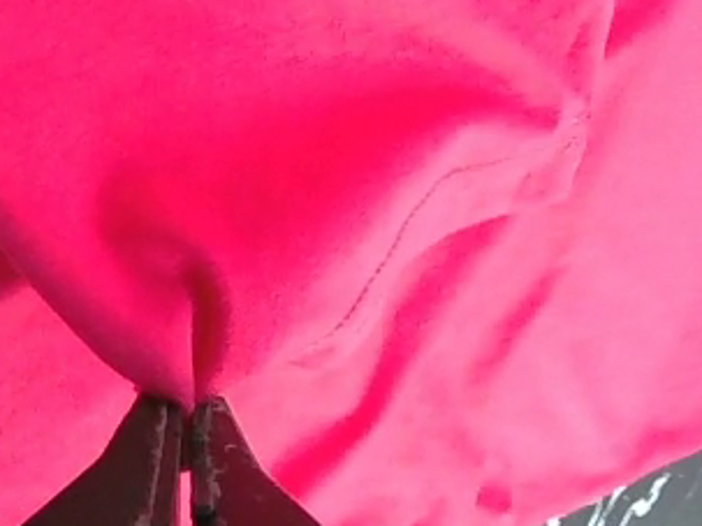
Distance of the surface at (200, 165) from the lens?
15.6 centimeters
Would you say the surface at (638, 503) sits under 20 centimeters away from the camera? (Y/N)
N
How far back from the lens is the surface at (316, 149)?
17.1 centimeters
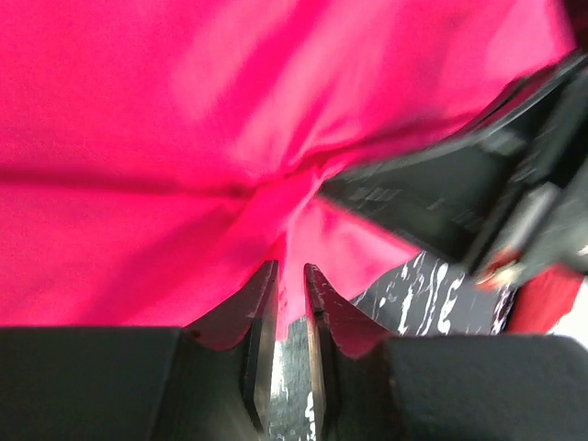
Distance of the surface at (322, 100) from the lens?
17.0 centimeters
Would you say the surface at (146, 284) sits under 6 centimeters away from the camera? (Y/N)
N
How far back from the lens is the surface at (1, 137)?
11.0 centimeters
